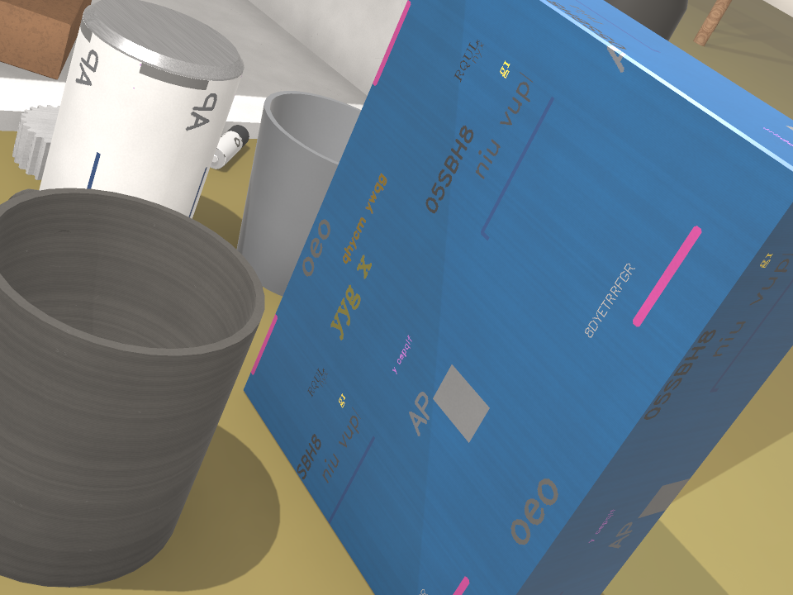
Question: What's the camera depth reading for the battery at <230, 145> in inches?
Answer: 22.9 inches

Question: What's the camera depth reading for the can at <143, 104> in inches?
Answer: 15.7 inches

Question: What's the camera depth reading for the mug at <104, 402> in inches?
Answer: 10.0 inches

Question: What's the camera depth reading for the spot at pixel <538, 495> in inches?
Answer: 11.1 inches

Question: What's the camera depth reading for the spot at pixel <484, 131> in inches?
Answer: 11.7 inches

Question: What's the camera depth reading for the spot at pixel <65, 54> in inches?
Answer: 22.4 inches

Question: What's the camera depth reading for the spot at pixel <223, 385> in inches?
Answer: 11.0 inches

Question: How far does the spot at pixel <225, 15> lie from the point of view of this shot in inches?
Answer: 31.6 inches

